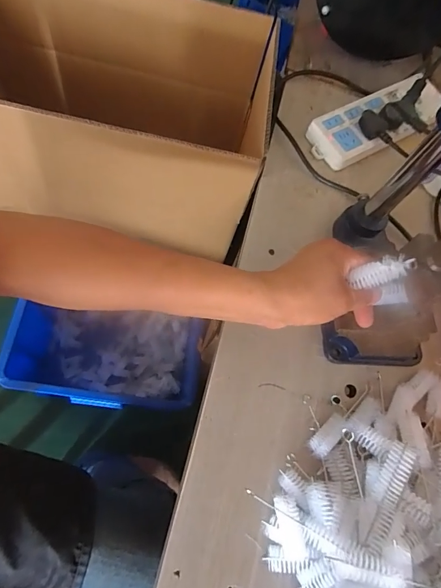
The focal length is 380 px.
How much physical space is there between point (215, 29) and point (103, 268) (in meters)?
0.531

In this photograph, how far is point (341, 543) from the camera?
1.009 feet

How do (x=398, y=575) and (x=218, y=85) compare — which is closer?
(x=398, y=575)

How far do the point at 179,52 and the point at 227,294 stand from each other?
564 mm

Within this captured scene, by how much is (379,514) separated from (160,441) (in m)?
0.761

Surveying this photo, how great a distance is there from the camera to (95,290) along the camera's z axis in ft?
1.065

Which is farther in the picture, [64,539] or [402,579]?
[64,539]

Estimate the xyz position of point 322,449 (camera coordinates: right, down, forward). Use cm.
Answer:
(9.8, 15.1, 37.2)

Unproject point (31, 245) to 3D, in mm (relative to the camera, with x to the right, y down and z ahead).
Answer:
(-149, -38, 290)

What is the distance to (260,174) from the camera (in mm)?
497

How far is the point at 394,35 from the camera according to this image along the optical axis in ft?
1.931

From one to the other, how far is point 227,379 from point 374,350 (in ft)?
0.534

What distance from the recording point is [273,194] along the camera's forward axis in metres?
0.507

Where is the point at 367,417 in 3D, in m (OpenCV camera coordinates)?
(0.150, 0.127, 0.396)

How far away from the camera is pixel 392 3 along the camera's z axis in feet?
1.797

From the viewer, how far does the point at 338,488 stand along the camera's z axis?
13.90 inches

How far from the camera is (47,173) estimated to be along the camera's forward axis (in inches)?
23.06

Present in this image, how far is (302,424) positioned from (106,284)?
244mm

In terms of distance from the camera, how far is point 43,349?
1.005m

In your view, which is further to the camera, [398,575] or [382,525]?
[382,525]

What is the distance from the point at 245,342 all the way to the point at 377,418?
6.05 inches

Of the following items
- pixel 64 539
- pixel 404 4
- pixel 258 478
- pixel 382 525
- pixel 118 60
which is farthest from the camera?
pixel 118 60

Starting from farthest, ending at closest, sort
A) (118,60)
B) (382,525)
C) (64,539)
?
(118,60) → (64,539) → (382,525)
